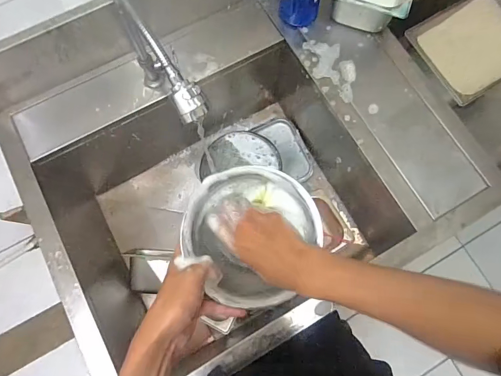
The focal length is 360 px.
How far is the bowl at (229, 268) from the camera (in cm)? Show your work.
Endpoints: (179, 237), (324, 237)
Physical span ≈ 19.0 cm
Apparent span = 324 − 179 = 145 px
Depth = focal length × physical span / apparent span = 360 × 19.0 / 145 = 47.2 cm
